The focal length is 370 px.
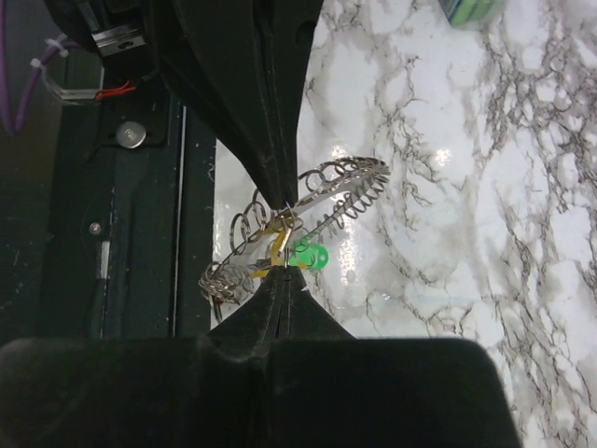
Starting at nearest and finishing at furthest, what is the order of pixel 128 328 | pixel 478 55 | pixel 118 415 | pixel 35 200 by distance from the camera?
1. pixel 118 415
2. pixel 128 328
3. pixel 35 200
4. pixel 478 55

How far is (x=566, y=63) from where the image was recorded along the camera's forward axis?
40.7 cm

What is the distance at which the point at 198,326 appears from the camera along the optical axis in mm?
341

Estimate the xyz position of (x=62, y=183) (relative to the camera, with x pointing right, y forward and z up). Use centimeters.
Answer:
(-24.0, 36.6, 4.3)

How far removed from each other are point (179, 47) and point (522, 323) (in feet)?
1.200

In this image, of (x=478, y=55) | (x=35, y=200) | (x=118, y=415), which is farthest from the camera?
(x=478, y=55)

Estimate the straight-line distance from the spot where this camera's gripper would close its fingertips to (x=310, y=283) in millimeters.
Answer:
202

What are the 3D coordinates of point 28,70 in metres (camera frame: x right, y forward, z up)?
(-0.296, 0.394, 0.169)

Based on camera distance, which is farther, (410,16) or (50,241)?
(410,16)

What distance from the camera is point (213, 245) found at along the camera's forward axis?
14.06 inches

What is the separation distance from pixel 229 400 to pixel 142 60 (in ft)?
1.278

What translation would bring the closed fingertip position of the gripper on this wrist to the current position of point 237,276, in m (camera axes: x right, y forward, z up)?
(-0.033, 0.075, -0.011)

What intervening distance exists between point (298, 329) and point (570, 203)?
40.1 centimetres

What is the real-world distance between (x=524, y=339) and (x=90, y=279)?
1.355 feet

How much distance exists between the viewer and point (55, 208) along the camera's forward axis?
0.360 metres

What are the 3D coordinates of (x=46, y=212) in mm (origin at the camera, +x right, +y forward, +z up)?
(-252, 359, 14)

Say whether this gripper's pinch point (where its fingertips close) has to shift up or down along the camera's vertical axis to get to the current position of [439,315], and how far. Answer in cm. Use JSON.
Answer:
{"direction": "down", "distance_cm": 6.5}

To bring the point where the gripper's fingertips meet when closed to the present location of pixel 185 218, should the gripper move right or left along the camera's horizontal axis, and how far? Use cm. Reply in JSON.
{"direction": "left", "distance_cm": 11.0}

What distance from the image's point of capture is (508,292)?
35.0cm

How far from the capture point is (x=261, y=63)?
0.376 feet

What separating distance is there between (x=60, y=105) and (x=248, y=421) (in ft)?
1.441

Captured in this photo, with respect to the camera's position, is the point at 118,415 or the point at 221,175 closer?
the point at 118,415

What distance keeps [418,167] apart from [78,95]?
1.209 feet

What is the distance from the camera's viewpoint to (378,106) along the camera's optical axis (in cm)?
39.2

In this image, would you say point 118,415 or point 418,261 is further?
point 418,261

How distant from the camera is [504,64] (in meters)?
0.405

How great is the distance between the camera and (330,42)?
0.409 meters
